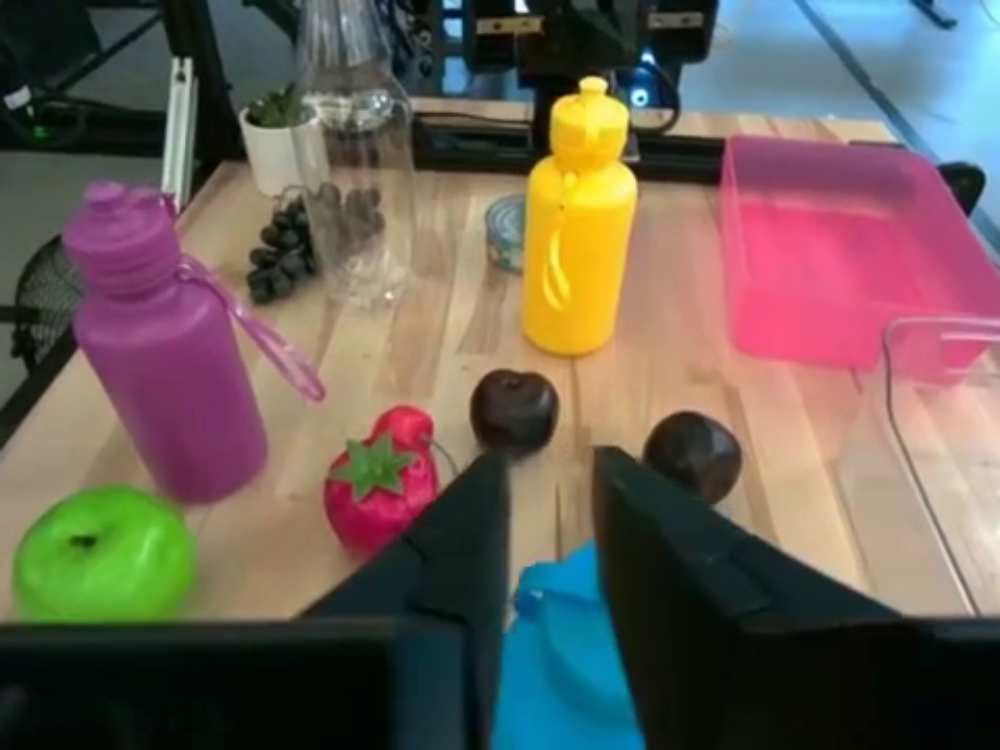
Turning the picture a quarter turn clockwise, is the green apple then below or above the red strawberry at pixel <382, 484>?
above
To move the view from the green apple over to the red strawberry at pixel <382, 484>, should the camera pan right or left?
right
